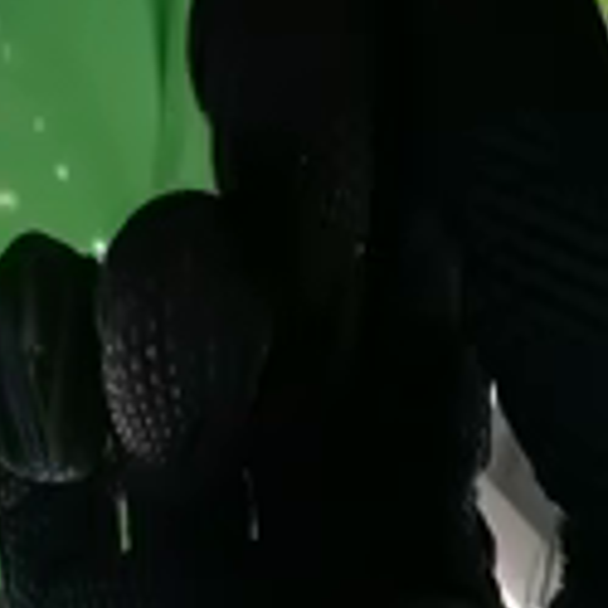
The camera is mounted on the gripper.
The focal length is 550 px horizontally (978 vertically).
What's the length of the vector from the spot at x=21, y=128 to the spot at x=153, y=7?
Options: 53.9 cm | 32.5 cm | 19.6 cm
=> 32.5 cm
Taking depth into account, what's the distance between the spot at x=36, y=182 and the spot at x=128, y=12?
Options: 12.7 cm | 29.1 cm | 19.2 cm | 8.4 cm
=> 29.1 cm
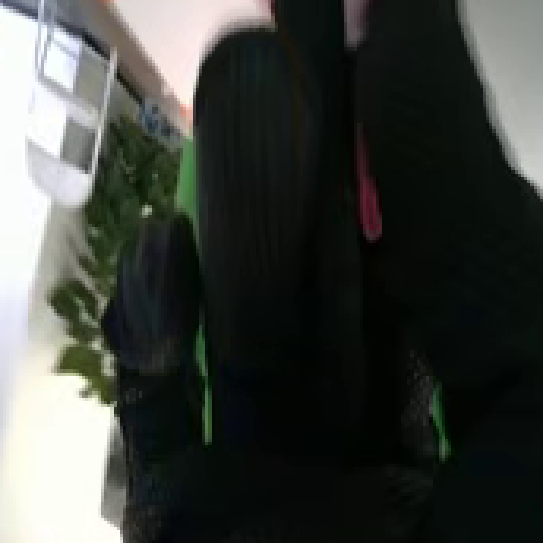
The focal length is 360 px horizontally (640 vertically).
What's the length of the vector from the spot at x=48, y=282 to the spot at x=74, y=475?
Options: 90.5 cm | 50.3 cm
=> 90.5 cm
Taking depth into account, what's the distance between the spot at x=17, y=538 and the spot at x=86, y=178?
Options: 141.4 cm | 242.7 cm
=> 141.4 cm
